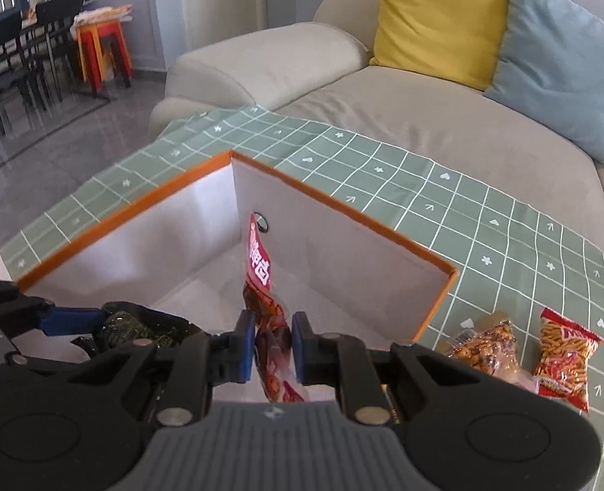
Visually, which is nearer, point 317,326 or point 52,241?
point 317,326

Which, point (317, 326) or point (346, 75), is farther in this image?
point (346, 75)

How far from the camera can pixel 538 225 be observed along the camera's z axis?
414 millimetres

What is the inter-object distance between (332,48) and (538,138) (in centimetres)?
60.4

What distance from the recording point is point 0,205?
1.092 m

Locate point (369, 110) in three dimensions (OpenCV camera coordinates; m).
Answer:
(0.135, -0.261, 0.610)

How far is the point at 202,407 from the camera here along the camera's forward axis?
58 mm

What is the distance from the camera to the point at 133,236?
0.807 ft

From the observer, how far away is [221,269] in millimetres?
337

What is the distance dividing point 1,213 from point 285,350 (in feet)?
5.354

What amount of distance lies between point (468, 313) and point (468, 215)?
163 mm

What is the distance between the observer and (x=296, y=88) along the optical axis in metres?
0.716

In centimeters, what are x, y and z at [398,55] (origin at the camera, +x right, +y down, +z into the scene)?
(28.9, -54.2, 83.3)

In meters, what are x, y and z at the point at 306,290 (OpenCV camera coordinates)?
(0.005, 0.043, 0.322)

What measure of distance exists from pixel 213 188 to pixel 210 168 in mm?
21

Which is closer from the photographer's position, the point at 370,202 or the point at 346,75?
the point at 370,202

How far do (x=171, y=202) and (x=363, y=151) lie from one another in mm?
349

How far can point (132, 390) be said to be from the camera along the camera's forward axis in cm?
6.3

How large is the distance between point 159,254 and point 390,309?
20.1cm

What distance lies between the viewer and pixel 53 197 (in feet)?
3.638

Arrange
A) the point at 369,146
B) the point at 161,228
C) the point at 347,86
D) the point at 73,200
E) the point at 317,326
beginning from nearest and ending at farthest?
the point at 161,228
the point at 317,326
the point at 73,200
the point at 369,146
the point at 347,86

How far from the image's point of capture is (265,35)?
797 millimetres

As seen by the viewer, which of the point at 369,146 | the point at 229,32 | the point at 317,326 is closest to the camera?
the point at 317,326
